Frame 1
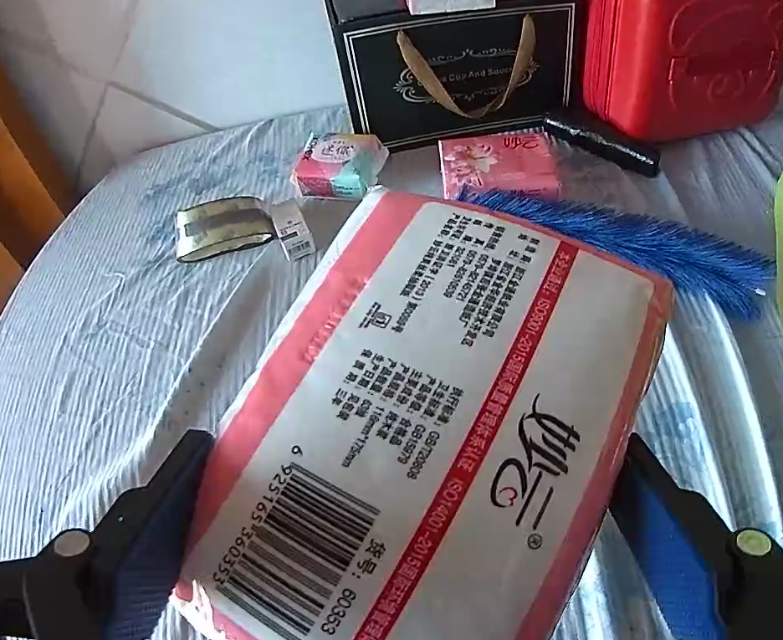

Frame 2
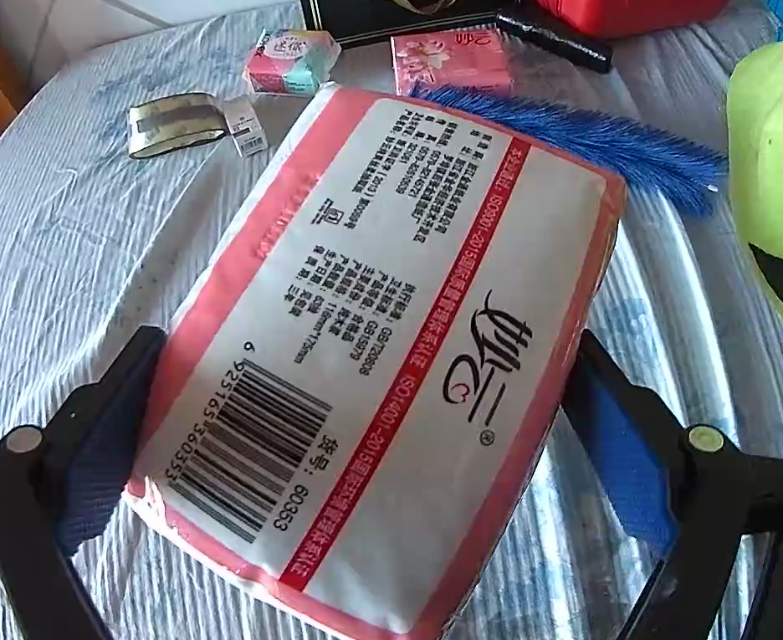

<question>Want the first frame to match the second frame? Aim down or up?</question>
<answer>down</answer>
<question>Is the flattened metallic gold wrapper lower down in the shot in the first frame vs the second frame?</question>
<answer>yes</answer>
